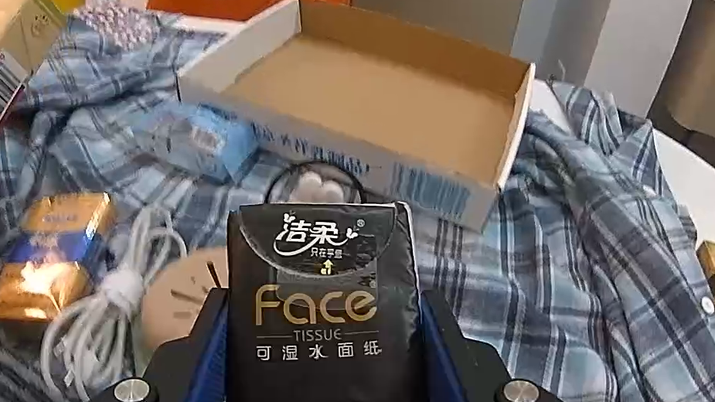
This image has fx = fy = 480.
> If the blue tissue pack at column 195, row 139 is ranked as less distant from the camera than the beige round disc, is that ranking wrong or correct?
Wrong.
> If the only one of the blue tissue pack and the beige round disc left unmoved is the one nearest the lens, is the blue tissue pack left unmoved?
No.
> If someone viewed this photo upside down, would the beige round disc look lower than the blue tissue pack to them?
No.
